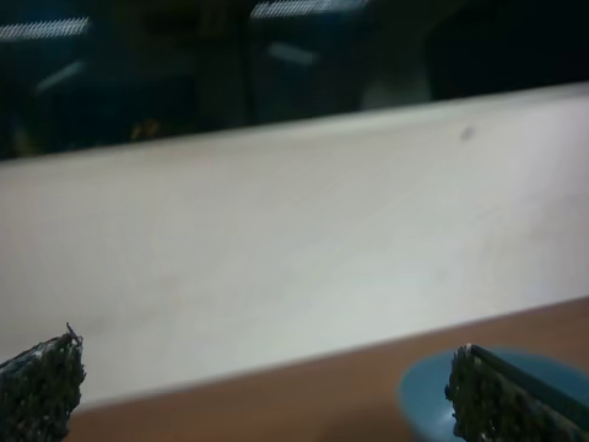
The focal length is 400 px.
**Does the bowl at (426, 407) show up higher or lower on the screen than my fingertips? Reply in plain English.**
In the shot, the bowl at (426, 407) appears lower than the fingertips.

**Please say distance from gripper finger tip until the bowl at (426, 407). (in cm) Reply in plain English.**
The bowl is located 36.4 centimeters from the end effector's fingertips.

